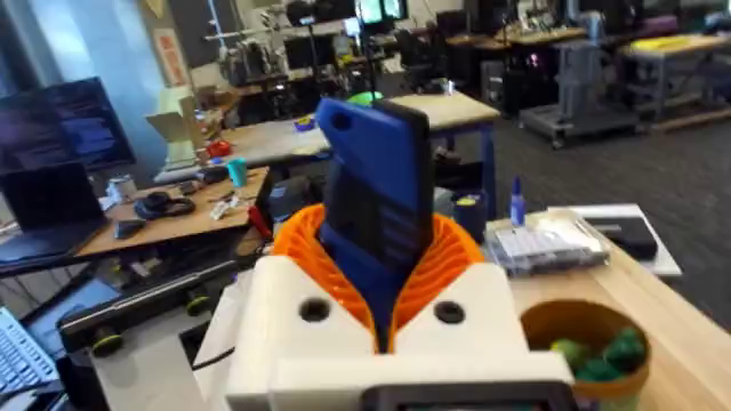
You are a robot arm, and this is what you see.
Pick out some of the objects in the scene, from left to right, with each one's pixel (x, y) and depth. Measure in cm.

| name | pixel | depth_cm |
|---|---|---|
| white keyboard | [24, 364] | 73.5 |
| black laptop | [56, 209] | 164.4 |
| black monitor | [58, 195] | 162.6 |
| black monitor | [72, 121] | 166.4 |
| black headphones | [158, 204] | 163.0 |
| black monitor | [298, 49] | 497.0 |
| black monitor | [449, 22] | 604.3 |
| brown bowl | [592, 324] | 51.6 |

